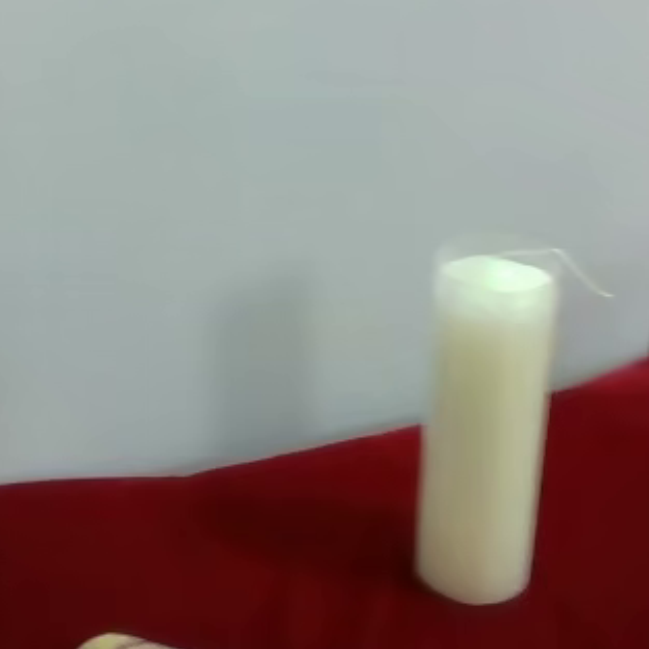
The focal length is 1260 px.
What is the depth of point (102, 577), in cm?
54.6
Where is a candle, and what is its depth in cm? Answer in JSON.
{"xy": [494, 301], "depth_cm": 47.3}
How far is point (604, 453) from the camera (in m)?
0.63
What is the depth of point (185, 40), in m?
0.53
